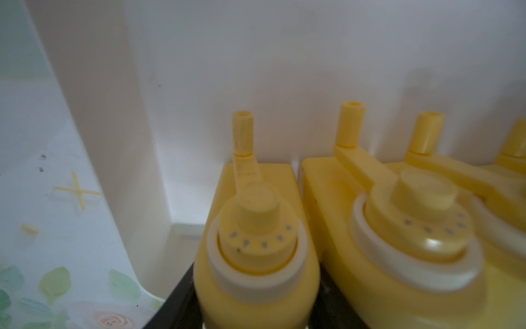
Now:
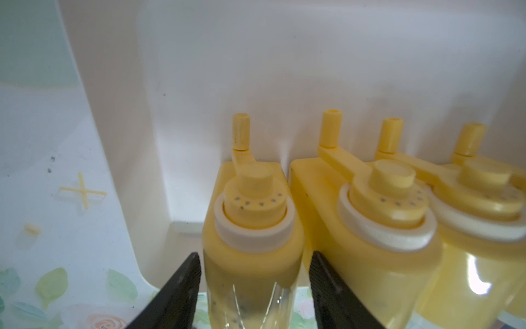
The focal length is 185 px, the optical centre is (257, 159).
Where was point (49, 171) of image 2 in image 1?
[41, 170]
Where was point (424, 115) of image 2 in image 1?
[465, 107]
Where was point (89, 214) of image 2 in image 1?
[86, 215]
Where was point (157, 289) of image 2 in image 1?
[156, 298]
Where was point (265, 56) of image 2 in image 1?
[275, 38]
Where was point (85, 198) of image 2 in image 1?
[80, 198]
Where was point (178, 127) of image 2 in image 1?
[175, 122]
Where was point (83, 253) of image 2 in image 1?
[84, 253]
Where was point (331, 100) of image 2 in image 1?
[352, 90]
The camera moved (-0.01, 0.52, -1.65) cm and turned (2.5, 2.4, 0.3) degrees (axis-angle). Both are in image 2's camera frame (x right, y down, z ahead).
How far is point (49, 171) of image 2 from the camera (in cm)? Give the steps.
Match in image 1: (41, 170)
Lens distortion: small
Corrected for the turn = (41, 170) rotated by (-2.5, -2.4, -0.3) degrees = (21, 180)
Shift in x = 21 - 49 = -28 px
Pixels from centre = 21 - 257 = -236 px
Depth = (focal length * move right - pixels from centre * move ahead) / shift = (185 * (-0.01) - (-236) * (-1.65)) / (-28) = (-1.85 - 389.4) / (-28) = -391.25 / (-28) = 14.0 cm
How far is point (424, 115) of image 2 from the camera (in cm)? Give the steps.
Match in image 1: (465, 107)
Lens distortion: small
Corrected for the turn = (465, 107) rotated by (-2.5, -2.4, -0.3) degrees = (446, 117)
Shift in x = 446 - 424 = 22 px
Pixels from centre = 446 - 257 = 189 px
Depth = (focal length * move right - pixels from centre * move ahead) / shift = (185 * (-0.01) - 189 * (-1.65)) / 22 = (-1.85 - (-311.85)) / 22 = 310 / 22 = 14.1 cm
